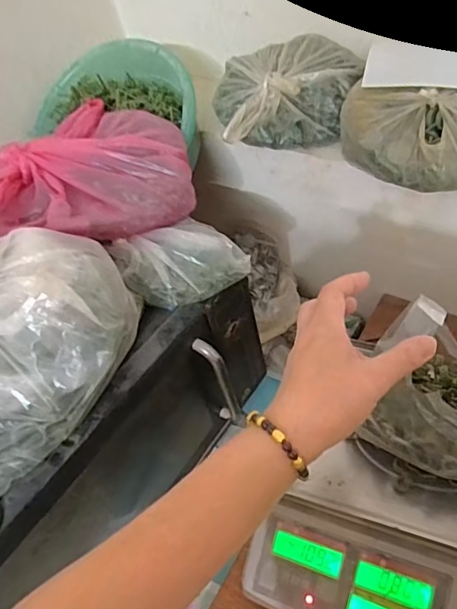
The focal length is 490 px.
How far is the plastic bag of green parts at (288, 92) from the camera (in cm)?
66.9
